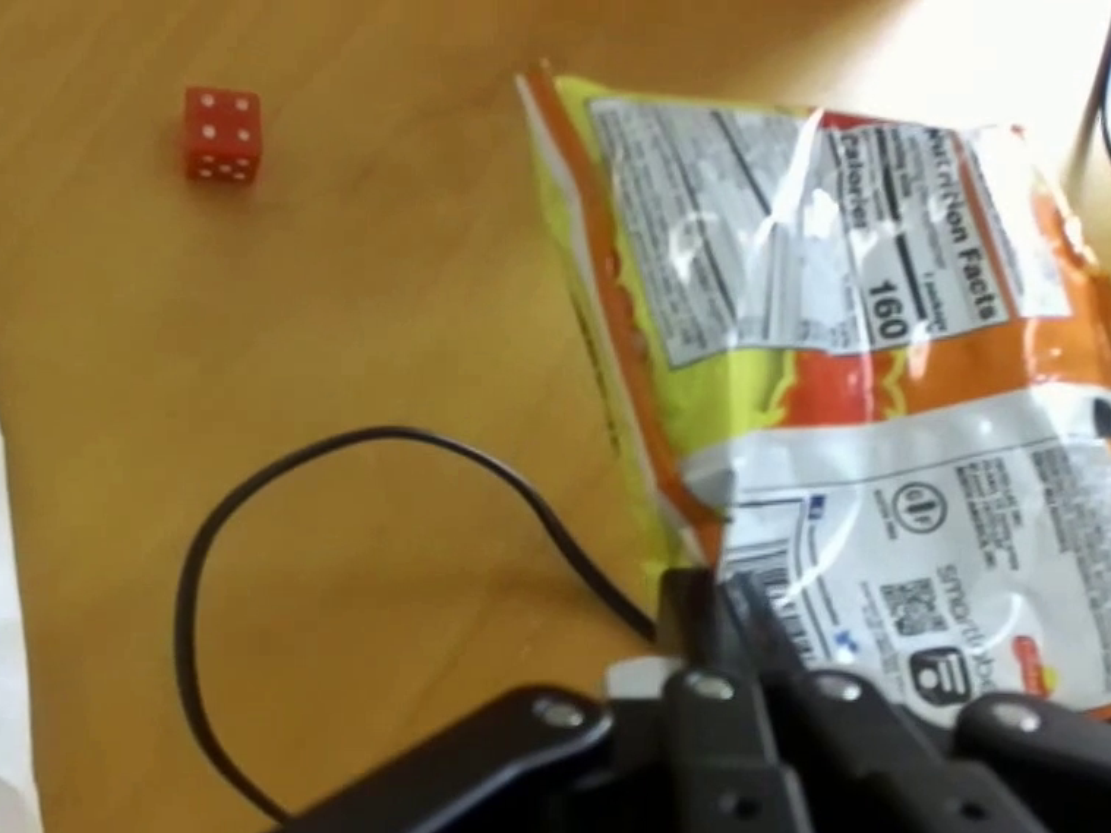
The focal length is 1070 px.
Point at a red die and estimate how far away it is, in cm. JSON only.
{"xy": [221, 111], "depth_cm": 23.4}
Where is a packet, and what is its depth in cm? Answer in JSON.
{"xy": [846, 294], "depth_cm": 17.6}
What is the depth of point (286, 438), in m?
0.246
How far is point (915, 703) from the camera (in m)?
0.160
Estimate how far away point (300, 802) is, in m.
0.238
